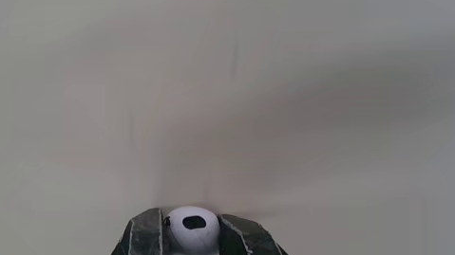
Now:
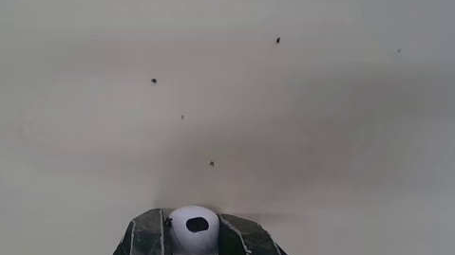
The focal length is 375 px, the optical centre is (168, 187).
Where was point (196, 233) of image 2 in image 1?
moved
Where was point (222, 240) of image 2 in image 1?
on the gripper
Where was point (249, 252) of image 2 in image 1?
on the gripper
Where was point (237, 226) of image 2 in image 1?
on the gripper
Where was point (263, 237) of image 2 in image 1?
on the gripper
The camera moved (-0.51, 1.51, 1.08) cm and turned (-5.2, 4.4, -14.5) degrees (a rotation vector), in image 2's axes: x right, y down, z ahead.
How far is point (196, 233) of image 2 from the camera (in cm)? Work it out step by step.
Same point in image 1: it moved, so can't triangulate
Estimated depth: about 9.4 cm
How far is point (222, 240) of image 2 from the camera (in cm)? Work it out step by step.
Same point in image 1: it moves with the camera, so can't triangulate
Estimated depth: about 9.2 cm
